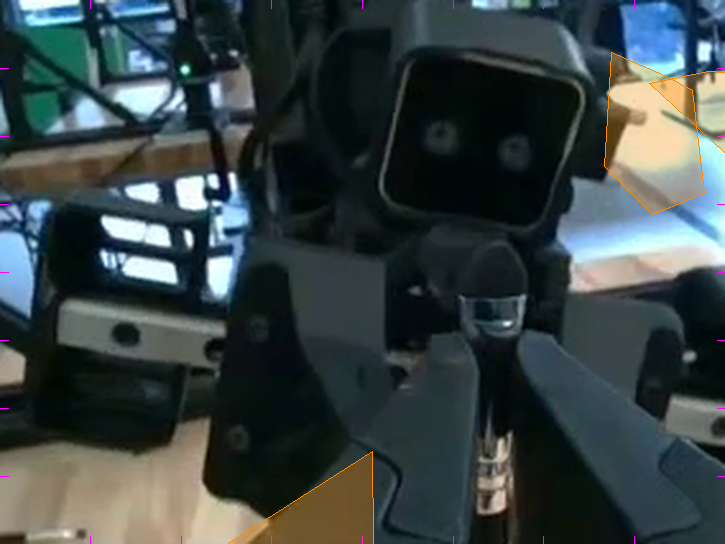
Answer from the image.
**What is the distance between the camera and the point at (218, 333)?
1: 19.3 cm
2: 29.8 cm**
1

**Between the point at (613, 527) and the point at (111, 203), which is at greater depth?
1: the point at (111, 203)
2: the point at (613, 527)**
1

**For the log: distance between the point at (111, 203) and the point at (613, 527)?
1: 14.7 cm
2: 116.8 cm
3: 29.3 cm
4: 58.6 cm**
1

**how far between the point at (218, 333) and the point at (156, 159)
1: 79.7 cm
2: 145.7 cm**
2

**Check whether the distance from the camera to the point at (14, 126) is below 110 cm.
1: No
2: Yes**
1

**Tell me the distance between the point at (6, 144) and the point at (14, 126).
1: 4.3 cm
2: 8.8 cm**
1

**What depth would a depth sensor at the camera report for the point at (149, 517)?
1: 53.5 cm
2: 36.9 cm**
1

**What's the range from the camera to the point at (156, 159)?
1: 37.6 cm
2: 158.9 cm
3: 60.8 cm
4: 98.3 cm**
2

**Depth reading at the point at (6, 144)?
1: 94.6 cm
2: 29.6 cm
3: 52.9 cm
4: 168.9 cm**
4

